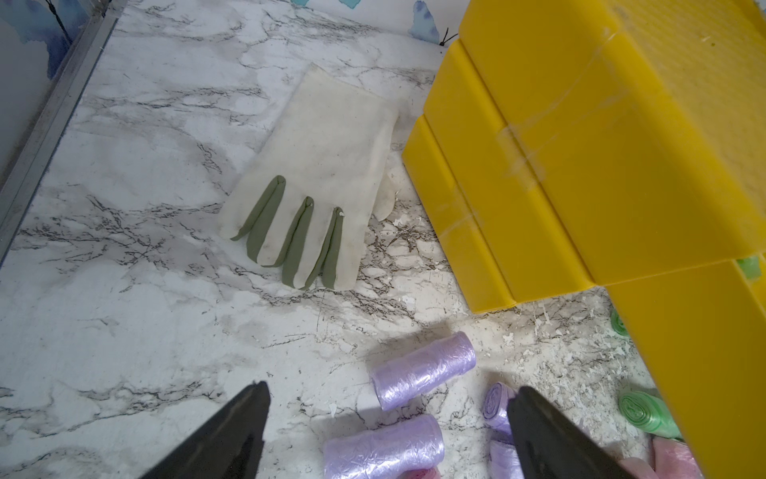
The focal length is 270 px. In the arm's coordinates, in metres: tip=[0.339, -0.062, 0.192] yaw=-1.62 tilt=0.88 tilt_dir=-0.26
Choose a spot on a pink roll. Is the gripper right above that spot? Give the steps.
Pink roll: at (674, 461)
Going straight down, the gripper lands at: (339, 373)
Gap right in the picture: about 0.352 m
Gap up in the picture: about -0.083 m
Picture right, in the arm's axes = (cos(yaw), sin(yaw)) = (cos(-1.62), sin(-1.62)) = (-0.049, -0.999)
Picture up, in the arm's axes = (-sin(yaw), cos(yaw)) = (0.999, -0.049)
Move = gap right * picture right + gap up * picture up = 0.352 * (-0.049, -0.999) + (-0.083) * (0.999, -0.049) = (-0.100, -0.348) m
Goal = tip + move = (0.339, -0.062) + (-0.100, -0.348) = (0.239, -0.410) m
Distance to move = sqrt((-0.100)^2 + (-0.348)^2) = 0.362 m
Lined up (within 0.02 m)? 0.362 >= 0.02, so no
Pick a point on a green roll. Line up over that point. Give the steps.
Green roll: at (644, 411)
Going straight down, the gripper lands at: (339, 373)
Gap right in the picture: about 0.326 m
Gap up in the picture: about -0.038 m
Picture right, in the arm's axes = (cos(yaw), sin(yaw)) = (cos(-1.62), sin(-1.62)) = (-0.049, -0.999)
Picture up, in the arm's axes = (-sin(yaw), cos(yaw)) = (0.999, -0.049)
Move = gap right * picture right + gap up * picture up = 0.326 * (-0.049, -0.999) + (-0.038) * (0.999, -0.049) = (-0.054, -0.324) m
Goal = tip + move = (0.339, -0.062) + (-0.054, -0.324) = (0.285, -0.386) m
Distance to move = sqrt((-0.054)^2 + (-0.324)^2) = 0.328 m
Lined up to begin with (within 0.02 m)? 0.328 >= 0.02, so no
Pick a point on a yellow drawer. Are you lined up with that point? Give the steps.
Yellow drawer: at (533, 250)
Going straight down, the gripper lands at: (339, 373)
Gap right in the picture: about 0.126 m
Gap up in the picture: about 0.082 m
Picture right, in the arm's axes = (cos(yaw), sin(yaw)) = (cos(-1.62), sin(-1.62)) = (-0.049, -0.999)
Picture up, in the arm's axes = (-sin(yaw), cos(yaw)) = (0.999, -0.049)
Move = gap right * picture right + gap up * picture up = 0.126 * (-0.049, -0.999) + 0.082 * (0.999, -0.049) = (0.076, -0.130) m
Goal = tip + move = (0.339, -0.062) + (0.076, -0.130) = (0.415, -0.192) m
Distance to move = sqrt(0.076^2 + (-0.130)^2) = 0.151 m
Lined up (within 0.02 m)? 0.151 >= 0.02, so no
